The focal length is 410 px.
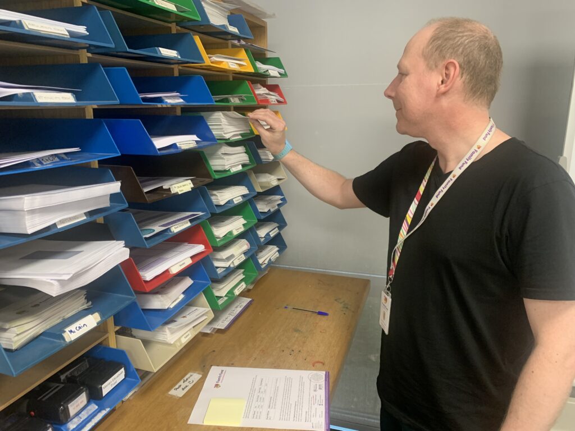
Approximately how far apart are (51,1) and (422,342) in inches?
49.2

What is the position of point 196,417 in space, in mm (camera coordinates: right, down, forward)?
(-246, 548, 1120)

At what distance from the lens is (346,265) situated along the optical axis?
2215 mm

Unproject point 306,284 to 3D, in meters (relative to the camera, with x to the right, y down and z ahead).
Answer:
(0.09, 0.33, 2.00)

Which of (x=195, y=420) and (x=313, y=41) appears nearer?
(x=195, y=420)

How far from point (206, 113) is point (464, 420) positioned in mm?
1189

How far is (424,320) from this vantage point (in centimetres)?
112

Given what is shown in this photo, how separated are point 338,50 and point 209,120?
92 cm

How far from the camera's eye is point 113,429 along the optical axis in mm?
1083

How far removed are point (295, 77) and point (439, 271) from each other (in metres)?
1.38

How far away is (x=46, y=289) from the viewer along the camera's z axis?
80 centimetres

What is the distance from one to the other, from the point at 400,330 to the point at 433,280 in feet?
0.66

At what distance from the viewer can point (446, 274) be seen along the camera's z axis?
41.6 inches

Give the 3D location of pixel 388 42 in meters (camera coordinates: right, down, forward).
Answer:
(0.47, -0.80, 1.92)

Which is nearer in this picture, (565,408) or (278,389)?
(278,389)

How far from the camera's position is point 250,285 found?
1.95 metres

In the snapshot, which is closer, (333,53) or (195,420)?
(195,420)

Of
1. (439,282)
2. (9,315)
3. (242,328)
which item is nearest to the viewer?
(9,315)

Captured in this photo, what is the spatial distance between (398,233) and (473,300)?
11.5 inches

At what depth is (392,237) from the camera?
126cm

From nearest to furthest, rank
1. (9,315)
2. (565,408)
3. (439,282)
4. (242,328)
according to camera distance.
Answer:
(9,315) < (439,282) < (242,328) < (565,408)

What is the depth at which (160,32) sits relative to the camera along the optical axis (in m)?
1.30

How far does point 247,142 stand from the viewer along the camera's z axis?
167 centimetres
